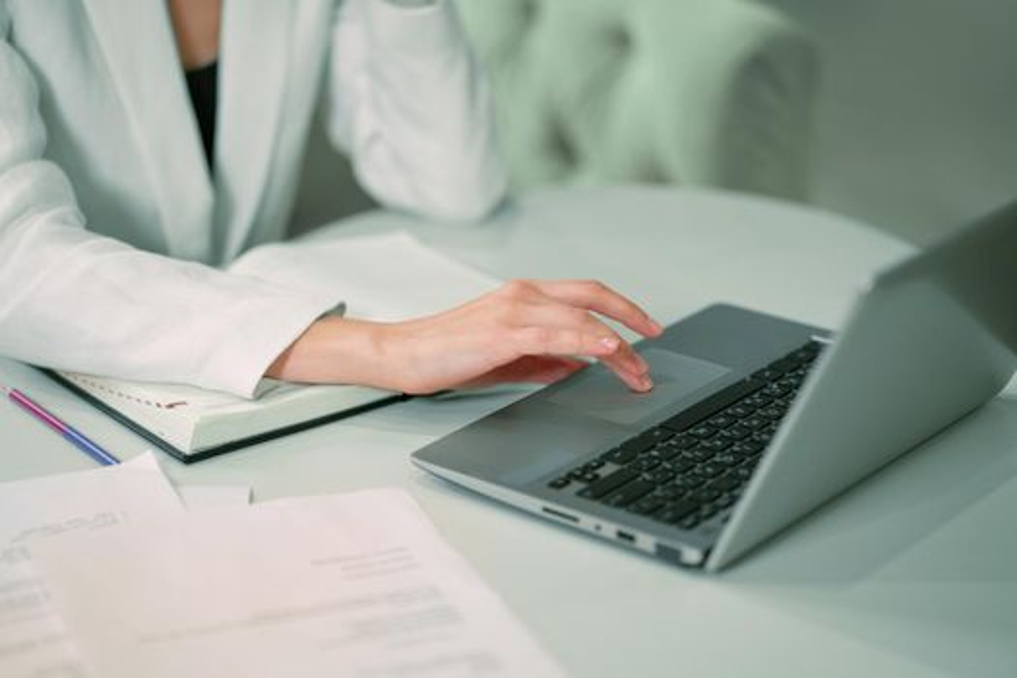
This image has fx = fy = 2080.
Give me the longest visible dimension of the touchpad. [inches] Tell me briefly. About 4.1 inches, I think.
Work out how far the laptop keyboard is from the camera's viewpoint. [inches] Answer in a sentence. That's 43.3 inches.
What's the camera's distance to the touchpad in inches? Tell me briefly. Roughly 46.0 inches.
